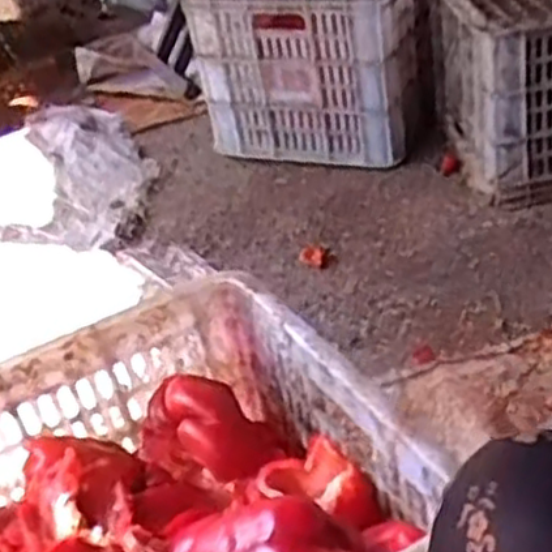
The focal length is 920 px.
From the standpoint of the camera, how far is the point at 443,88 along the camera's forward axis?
1.518m

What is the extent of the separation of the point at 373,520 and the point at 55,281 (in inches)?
34.20

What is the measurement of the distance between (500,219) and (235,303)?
0.667 metres

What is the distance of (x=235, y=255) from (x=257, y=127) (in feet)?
0.992

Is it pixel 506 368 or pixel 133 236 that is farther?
pixel 133 236

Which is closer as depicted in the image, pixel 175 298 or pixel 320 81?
pixel 175 298

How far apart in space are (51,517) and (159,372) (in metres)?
0.163

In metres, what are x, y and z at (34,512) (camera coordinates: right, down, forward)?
(-0.177, 0.174, 0.682)

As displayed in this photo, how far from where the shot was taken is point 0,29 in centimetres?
248.7

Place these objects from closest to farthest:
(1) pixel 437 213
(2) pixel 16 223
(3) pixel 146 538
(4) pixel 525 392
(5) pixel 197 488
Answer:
(3) pixel 146 538 → (5) pixel 197 488 → (4) pixel 525 392 → (1) pixel 437 213 → (2) pixel 16 223

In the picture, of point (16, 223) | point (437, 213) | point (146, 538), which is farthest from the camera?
point (16, 223)

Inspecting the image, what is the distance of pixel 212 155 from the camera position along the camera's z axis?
1663 millimetres

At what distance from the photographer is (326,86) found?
1.491 metres

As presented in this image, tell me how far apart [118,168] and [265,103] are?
0.297 m

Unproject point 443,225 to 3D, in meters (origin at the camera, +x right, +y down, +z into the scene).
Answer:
(0.249, -0.076, 1.360)

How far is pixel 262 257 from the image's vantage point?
1.372 m

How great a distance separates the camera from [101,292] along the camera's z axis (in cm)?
136.4

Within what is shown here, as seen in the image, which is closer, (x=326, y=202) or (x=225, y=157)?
(x=326, y=202)

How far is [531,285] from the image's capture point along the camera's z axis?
1.198 metres

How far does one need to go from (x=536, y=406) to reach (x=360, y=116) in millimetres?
667

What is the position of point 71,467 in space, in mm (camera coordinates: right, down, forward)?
(-153, 144, 696)

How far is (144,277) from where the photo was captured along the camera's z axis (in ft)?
4.460

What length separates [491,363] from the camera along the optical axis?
1.060 meters
